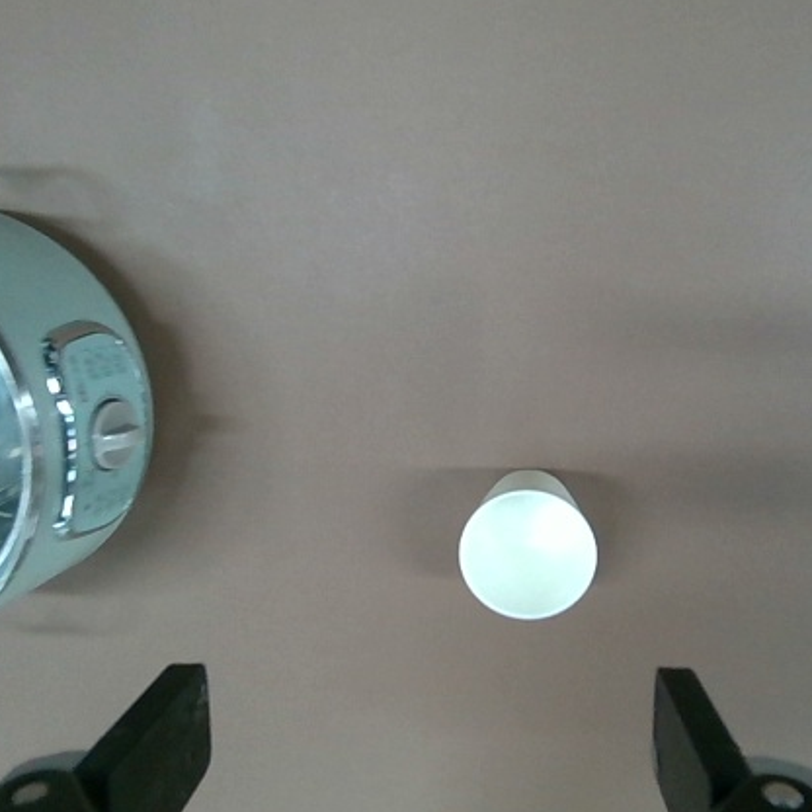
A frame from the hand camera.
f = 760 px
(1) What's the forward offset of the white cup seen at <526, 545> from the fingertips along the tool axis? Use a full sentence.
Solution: Only counting the approach direction, the white cup seen at <526, 545> is forward of the fingertip plane by 262 mm.
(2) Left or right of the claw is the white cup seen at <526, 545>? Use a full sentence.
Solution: To bring the tool in line with the white cup seen at <526, 545>, nudge it right.
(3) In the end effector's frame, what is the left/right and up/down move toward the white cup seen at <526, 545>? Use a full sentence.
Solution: Aligning the claw with the white cup seen at <526, 545> in the gripper frame takes 37 mm to the right and 30 mm down.
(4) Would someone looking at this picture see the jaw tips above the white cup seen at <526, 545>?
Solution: No.
